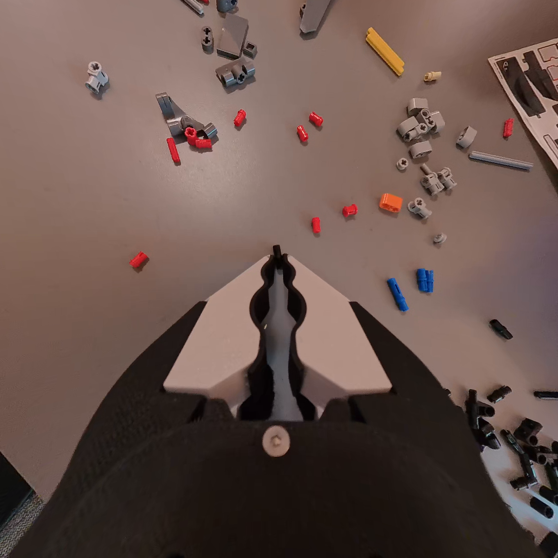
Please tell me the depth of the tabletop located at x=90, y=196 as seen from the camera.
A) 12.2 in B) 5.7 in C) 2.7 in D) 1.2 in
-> B) 5.7 in
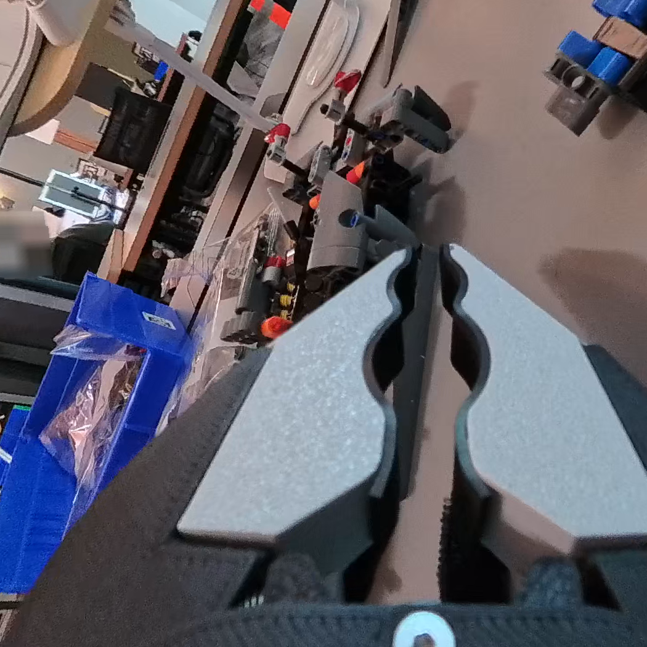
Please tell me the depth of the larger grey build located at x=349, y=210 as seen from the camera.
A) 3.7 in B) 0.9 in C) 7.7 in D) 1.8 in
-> C) 7.7 in
